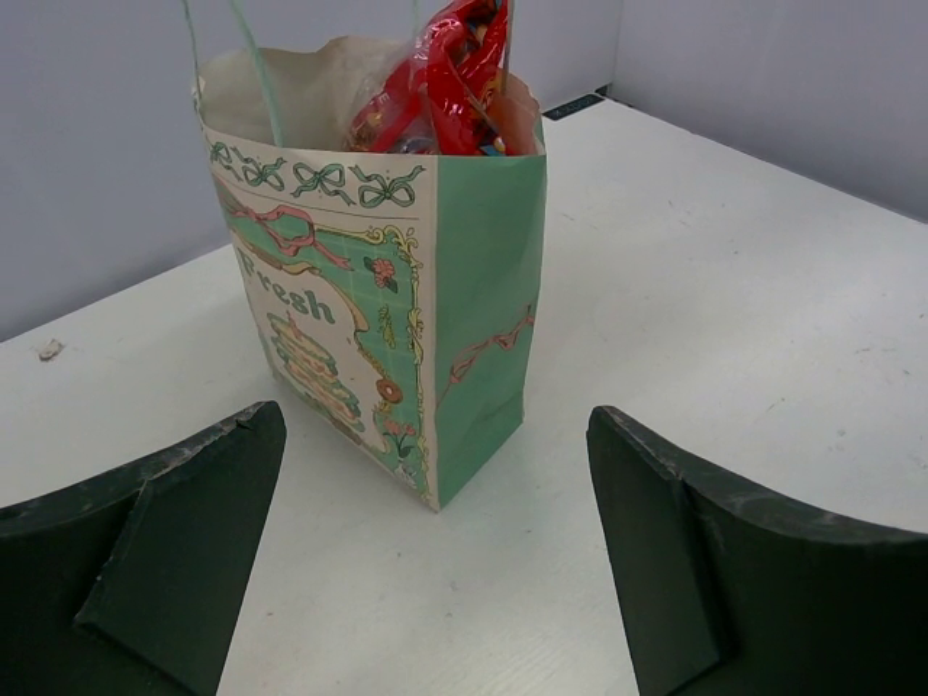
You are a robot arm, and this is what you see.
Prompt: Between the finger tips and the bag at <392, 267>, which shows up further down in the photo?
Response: The finger tips.

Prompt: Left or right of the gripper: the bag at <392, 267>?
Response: Left.

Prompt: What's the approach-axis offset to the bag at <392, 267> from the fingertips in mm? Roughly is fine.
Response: 130 millimeters.

